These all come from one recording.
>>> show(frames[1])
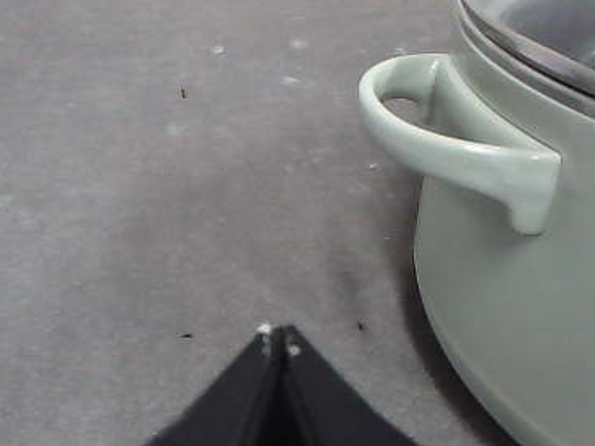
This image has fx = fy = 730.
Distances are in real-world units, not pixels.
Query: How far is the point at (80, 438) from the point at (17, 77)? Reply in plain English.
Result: The direct distance between the point at (80, 438) and the point at (17, 77) works out to 34.0 centimeters.
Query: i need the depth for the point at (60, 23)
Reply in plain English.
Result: The camera sees the point at (60, 23) at a depth of 60.8 centimeters.
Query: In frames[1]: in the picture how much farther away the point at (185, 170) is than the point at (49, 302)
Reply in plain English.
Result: Taking the point at (49, 302) as the reference, the point at (185, 170) is farther away by 9.1 centimeters.
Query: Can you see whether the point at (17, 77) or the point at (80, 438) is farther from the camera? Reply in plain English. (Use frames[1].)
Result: Of the point at (17, 77) and the point at (80, 438), the more distant from the viewpoint is the point at (17, 77).
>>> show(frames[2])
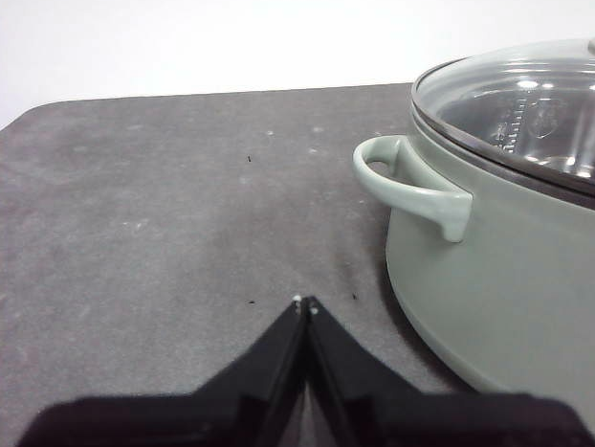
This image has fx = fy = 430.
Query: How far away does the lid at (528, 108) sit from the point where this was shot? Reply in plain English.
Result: Looking through the camera, the lid at (528, 108) is about 30.7 centimeters away.
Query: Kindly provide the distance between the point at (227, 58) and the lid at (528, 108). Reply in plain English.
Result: Between the point at (227, 58) and the lid at (528, 108), the distance is 50.3 centimeters.
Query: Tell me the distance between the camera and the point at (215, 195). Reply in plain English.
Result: The point at (215, 195) has a depth from the camera of 42.7 centimeters.
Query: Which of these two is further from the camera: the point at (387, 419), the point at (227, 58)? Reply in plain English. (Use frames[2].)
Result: Seen from the camera, of the point at (387, 419) and the point at (227, 58) the further one is the point at (227, 58).
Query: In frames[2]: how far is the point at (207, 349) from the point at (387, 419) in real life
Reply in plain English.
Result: Between the point at (387, 419) and the point at (207, 349), the distance is 22.9 centimeters.
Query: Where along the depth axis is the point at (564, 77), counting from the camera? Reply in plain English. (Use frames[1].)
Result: The range from the camera to the point at (564, 77) is 18.4 centimeters.
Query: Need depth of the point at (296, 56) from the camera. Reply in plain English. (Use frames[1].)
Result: The camera depth at the point at (296, 56) is 53.8 centimeters.
